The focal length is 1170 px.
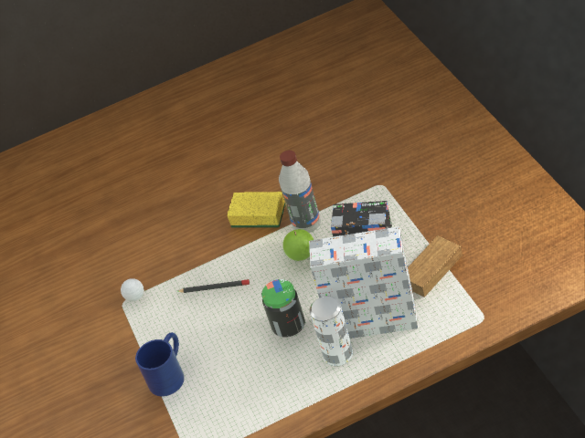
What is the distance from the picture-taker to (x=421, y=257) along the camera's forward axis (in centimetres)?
213.2

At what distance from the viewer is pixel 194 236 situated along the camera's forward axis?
233.3cm

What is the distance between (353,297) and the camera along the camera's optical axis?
1.993m

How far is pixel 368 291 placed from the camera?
1.982m

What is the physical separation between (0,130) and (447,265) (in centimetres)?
109.5

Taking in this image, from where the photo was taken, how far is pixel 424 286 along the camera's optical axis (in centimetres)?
208.5

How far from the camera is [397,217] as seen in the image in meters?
2.255

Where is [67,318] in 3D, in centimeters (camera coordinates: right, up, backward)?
(-43.2, -19.2, -224.6)

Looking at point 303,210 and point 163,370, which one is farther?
point 303,210

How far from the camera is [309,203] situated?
222.8 cm

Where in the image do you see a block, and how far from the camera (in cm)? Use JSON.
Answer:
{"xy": [432, 265], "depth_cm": 211.5}

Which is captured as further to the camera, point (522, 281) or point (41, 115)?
point (41, 115)

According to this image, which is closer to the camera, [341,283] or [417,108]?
[341,283]

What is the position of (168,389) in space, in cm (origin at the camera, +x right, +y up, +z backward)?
(-21.7, -29.9, -205.3)

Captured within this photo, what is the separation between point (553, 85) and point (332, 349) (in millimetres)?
605

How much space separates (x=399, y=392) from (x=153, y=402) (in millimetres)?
436

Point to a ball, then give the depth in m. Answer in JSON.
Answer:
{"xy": [132, 289], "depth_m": 2.211}

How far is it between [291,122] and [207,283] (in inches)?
18.27

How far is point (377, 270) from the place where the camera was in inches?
76.59
